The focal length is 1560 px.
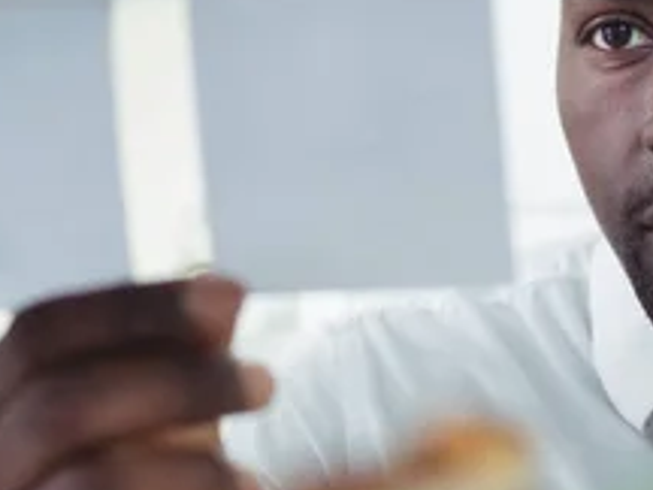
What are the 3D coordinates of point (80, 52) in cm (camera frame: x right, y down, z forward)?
(-12, -9, 76)

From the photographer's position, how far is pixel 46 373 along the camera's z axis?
750 millimetres

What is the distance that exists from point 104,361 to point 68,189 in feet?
0.28

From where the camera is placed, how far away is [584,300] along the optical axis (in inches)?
29.1

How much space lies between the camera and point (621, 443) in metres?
0.72

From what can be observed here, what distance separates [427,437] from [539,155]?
143mm

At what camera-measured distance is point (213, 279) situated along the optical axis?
0.73 meters

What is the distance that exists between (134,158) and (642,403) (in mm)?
267

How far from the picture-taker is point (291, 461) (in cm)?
74

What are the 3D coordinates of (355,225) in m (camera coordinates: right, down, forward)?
(0.01, -0.01, 0.73)

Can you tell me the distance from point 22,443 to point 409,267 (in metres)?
0.21

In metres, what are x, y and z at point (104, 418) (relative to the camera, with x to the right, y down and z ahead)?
(-0.11, 0.09, 0.76)

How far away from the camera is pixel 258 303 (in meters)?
0.73

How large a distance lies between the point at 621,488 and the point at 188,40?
288 mm

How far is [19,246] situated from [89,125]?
7cm

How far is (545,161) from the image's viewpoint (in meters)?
0.73

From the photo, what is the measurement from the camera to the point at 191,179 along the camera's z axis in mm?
737

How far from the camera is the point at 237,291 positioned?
0.73 m
